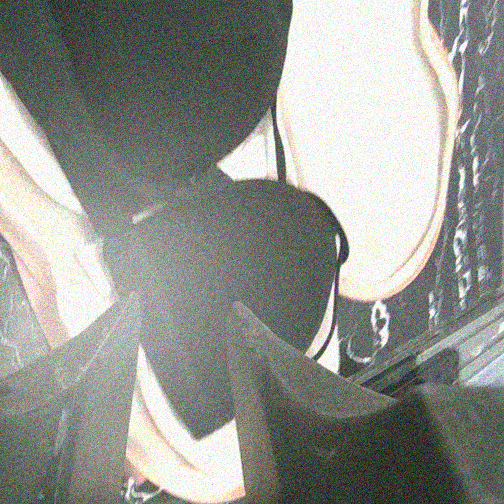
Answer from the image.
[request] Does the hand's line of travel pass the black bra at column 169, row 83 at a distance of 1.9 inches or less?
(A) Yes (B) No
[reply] (A)
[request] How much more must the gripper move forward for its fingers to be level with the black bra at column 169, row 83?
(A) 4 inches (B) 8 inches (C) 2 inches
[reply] (A)
